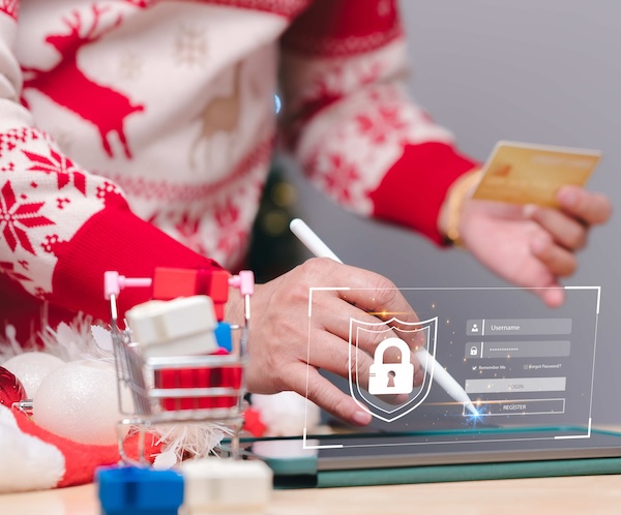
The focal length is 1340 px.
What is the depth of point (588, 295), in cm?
73.3
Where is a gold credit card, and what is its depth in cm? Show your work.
Location: (533, 172)
Edge pixels: (478, 183), (598, 161)
Span in pixels = sqrt((598 - 478)^2 + (183 - 161)^2) = 122 px
Real span: about 9.2 cm
Depth = focal length * real span / span in pixels = 1340 * 9.2 / 122 = 101.0 cm
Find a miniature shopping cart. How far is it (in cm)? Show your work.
Location: (179, 354)
Edge pixels: (144, 463), (187, 271)
Span in pixels = sqrt((187 - 144)^2 + (463 - 271)^2) = 197 px
Real span: about 9.0 cm
Depth = focal length * real span / span in pixels = 1340 * 9.0 / 197 = 61.2 cm
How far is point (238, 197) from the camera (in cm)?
114.2
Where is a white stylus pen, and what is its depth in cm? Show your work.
Location: (421, 353)
Edge pixels: (291, 220), (477, 415)
Span in pixels = sqrt((477 - 291)^2 + (415 - 220)^2) = 269 px
Real span: about 14.2 cm
Depth = focal length * real span / span in pixels = 1340 * 14.2 / 269 = 70.7 cm
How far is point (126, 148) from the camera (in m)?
1.002
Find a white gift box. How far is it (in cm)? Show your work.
Location: (174, 326)
Edge pixels: (129, 327), (216, 325)
Span in pixels = sqrt((216 - 129)^2 + (327 - 325)^2) = 87 px
Real span: about 3.7 cm
Depth = focal length * real span / span in pixels = 1340 * 3.7 / 87 = 57.0 cm
